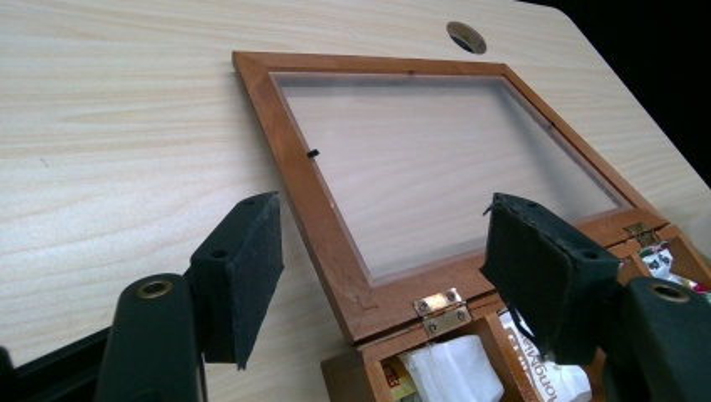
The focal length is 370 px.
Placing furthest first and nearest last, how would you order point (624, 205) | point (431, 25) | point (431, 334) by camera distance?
point (431, 25)
point (624, 205)
point (431, 334)

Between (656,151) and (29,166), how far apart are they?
22.20 inches

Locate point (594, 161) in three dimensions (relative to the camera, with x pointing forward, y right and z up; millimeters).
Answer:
(283, 187, 31)

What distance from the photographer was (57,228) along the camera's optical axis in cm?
16.1

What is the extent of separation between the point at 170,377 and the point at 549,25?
1.907 ft

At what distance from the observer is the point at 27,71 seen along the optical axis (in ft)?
0.629

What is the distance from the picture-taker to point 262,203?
0.093 m

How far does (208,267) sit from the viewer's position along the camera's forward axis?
0.069 meters

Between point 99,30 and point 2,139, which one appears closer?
point 2,139

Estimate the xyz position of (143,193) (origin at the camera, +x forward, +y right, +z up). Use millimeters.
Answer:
(183, -107, 4)

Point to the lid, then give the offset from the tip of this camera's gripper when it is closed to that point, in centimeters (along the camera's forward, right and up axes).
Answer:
(436,159), offset (16.1, 5.2, 3.9)

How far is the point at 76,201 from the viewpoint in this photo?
0.170m

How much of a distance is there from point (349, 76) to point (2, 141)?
204 mm

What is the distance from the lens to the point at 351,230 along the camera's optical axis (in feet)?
0.710

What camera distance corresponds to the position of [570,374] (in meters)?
0.180

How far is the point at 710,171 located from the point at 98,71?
74.8 centimetres

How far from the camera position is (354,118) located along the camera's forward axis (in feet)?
0.866

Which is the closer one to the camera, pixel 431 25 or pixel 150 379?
pixel 150 379
